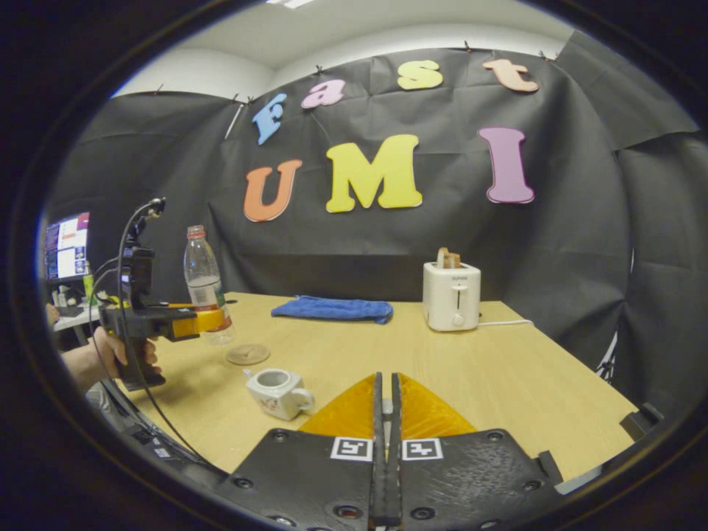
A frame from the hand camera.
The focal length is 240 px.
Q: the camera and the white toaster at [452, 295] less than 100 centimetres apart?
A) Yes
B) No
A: A
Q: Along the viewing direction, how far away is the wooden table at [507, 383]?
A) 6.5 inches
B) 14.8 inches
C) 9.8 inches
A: C
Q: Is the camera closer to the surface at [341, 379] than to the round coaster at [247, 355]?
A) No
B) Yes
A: B
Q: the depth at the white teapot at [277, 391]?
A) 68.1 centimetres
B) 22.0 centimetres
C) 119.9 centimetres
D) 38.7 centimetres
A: B
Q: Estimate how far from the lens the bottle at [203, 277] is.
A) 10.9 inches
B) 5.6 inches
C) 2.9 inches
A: A
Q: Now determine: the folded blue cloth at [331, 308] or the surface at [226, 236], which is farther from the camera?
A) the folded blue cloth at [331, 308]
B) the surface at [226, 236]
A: B
